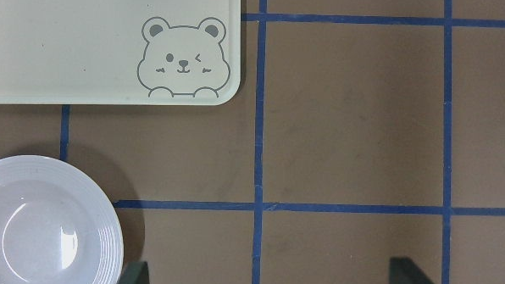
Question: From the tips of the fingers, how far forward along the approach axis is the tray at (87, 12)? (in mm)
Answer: 359mm

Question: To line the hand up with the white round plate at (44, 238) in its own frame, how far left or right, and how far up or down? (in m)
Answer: left by 0.253m, down by 0.118m

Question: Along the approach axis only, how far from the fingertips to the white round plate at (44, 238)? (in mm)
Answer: 317mm

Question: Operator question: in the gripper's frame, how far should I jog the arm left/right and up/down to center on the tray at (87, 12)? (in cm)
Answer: left by 20.3cm, up by 16.4cm

